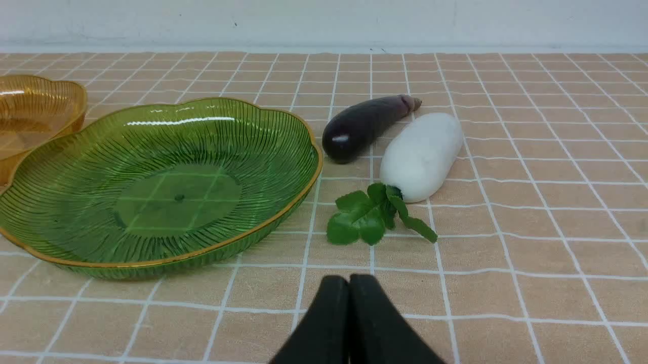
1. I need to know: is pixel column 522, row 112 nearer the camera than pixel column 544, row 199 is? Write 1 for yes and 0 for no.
0
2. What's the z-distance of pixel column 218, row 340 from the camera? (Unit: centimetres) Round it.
approx. 28 cm
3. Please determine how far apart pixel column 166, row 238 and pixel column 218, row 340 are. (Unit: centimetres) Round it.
approx. 11 cm
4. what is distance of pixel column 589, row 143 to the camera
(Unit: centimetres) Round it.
approx. 47 cm
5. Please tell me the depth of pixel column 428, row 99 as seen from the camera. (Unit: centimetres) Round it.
approx. 57 cm
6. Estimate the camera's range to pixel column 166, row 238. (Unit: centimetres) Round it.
approx. 36 cm
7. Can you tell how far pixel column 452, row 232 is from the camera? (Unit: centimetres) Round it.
approx. 36 cm
